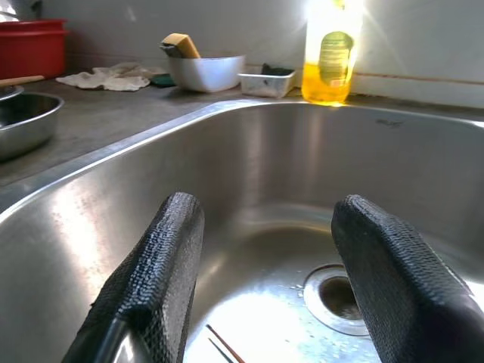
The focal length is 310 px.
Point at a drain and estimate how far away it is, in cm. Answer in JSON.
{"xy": [337, 298], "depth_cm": 38.3}
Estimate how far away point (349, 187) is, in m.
0.46
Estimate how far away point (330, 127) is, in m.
0.44
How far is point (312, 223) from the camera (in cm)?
48.4
